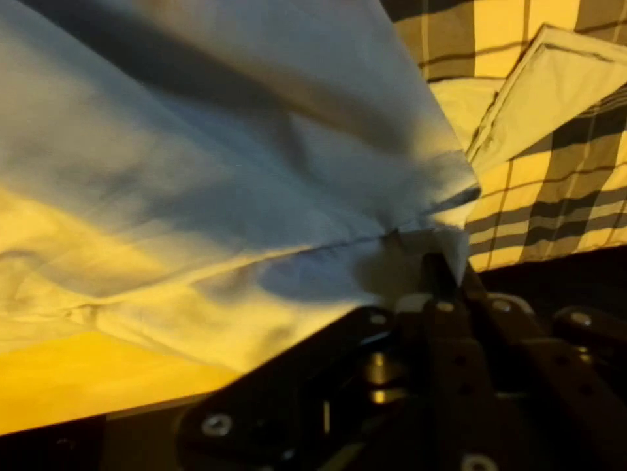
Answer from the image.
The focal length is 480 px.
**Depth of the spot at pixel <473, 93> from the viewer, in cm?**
76.9 centimeters.

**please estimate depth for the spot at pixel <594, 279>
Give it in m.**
Its depth is about 1.432 meters.

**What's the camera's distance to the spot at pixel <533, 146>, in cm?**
Close to 86.4 centimeters.

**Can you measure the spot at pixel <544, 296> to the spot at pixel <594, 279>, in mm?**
About 159 millimeters.

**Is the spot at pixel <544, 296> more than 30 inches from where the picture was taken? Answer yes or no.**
yes

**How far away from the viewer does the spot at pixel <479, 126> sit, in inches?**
About 32.1 inches.

